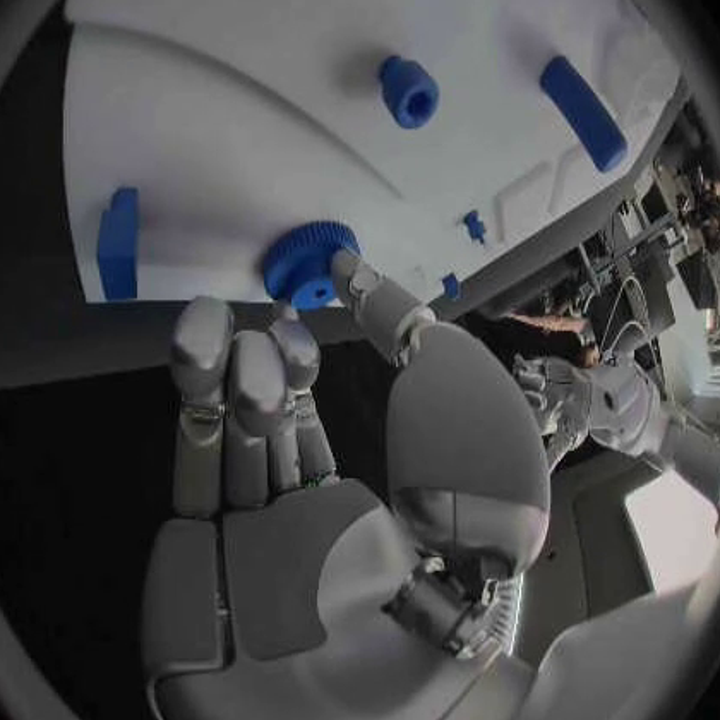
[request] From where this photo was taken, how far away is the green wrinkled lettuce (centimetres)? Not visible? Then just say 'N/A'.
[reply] N/A
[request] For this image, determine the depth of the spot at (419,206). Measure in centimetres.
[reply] 12.9 centimeters, roughly.
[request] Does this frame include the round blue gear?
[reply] Yep.
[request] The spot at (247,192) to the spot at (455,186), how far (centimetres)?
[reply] The distance is about 11.5 centimeters.
